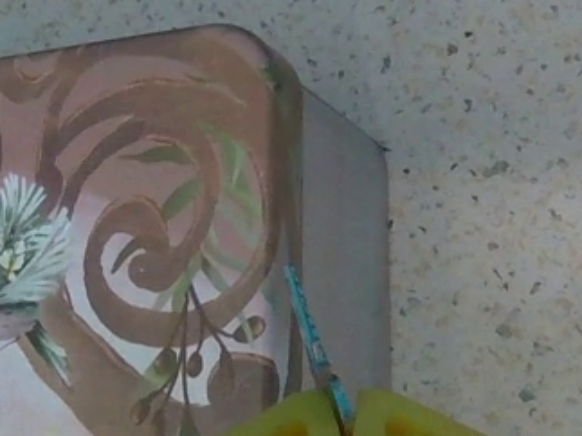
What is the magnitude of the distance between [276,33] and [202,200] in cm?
11.3

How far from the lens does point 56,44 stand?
0.867 feet

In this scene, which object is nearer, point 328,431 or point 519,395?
point 328,431

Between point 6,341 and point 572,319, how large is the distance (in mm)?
135

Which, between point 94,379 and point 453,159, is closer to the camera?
point 94,379

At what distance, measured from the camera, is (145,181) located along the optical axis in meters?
0.137

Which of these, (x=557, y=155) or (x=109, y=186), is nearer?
(x=109, y=186)

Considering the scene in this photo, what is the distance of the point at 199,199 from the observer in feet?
0.432

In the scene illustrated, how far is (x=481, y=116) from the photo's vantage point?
197 millimetres

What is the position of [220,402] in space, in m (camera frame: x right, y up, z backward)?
(-0.012, -0.032, -0.125)

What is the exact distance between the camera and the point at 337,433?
0.081 meters

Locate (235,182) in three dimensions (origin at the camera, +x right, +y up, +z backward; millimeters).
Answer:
(-10, 7, -129)

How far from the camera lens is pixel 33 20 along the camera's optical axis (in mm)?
271

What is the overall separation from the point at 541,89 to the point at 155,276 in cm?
12.1

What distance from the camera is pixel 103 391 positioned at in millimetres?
135

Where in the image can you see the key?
(310,330)

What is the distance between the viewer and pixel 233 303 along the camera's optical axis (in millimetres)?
126
